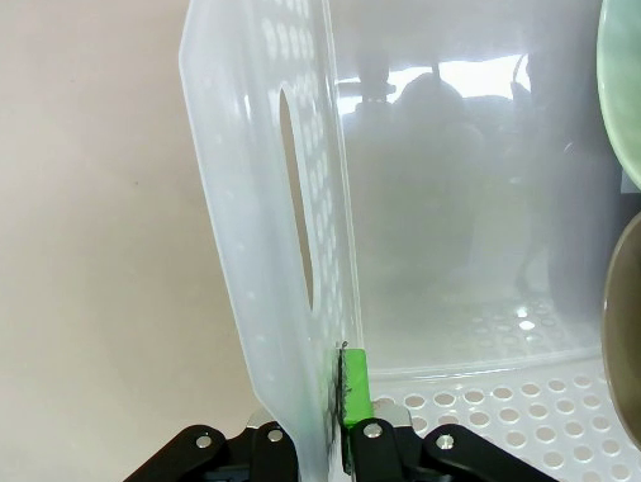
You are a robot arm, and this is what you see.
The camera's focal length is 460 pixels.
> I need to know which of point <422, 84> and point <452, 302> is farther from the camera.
point <452, 302>
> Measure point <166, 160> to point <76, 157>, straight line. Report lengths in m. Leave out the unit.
0.046
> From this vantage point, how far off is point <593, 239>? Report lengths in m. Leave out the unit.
0.181
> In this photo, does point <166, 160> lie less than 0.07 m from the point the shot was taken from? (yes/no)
No.
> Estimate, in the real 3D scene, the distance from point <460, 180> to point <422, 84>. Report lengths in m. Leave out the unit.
0.041
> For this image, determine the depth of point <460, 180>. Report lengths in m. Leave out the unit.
0.176
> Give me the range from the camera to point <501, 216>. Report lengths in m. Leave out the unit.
0.180
